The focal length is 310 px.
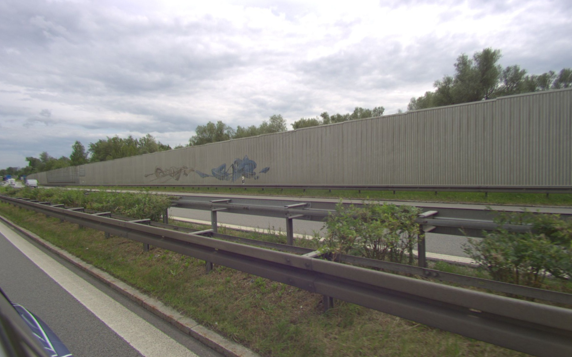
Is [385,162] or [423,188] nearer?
[423,188]

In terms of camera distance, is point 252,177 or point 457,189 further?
point 252,177

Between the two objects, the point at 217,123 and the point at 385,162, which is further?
the point at 217,123

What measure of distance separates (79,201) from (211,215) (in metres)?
4.95

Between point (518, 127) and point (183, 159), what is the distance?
96.5 feet

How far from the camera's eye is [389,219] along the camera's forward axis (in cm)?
332

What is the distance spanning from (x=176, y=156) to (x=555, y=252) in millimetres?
35579

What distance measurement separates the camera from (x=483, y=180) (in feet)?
47.3

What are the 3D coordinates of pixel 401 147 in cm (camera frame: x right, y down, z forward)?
(636, -167, 1695)

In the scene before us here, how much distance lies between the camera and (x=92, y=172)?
58.8 m

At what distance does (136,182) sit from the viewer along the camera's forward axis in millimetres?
43193

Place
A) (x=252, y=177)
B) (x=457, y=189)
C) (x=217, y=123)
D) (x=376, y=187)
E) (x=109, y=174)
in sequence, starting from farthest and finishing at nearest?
1. (x=217, y=123)
2. (x=109, y=174)
3. (x=252, y=177)
4. (x=376, y=187)
5. (x=457, y=189)

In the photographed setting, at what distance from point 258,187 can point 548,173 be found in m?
16.0

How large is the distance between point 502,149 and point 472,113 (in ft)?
6.79

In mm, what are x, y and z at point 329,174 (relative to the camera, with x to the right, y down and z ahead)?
(2845, -281, 20213)

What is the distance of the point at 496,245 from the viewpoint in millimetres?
2746

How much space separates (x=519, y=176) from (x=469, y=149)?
7.37ft

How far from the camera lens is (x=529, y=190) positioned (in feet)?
38.8

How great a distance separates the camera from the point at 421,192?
15.1 metres

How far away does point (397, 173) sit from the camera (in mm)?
17136

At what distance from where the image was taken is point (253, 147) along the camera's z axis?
25.4 metres

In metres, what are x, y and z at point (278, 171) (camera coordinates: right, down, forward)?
(-0.59, -0.54, 23.44)

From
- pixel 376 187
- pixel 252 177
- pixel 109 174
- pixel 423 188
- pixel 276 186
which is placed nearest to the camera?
pixel 423 188
